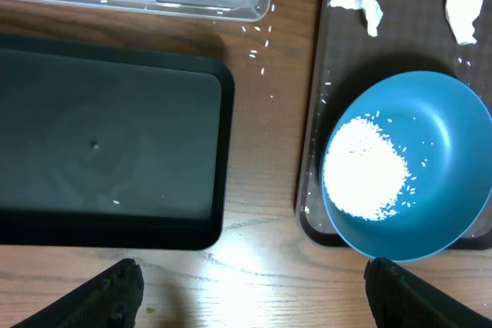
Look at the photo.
To push the tissue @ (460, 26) off the farther of the photo's left and right edges, which side of it do I poke, right or left?
Answer: right
With pixel columns counted from the left edge, is the black tray @ (91, 136)'s column minus the centre column negative or positive?
Answer: negative
If this photo were flipped vertically, would the tissue appear on the right or left side of the gripper?
Answer: right
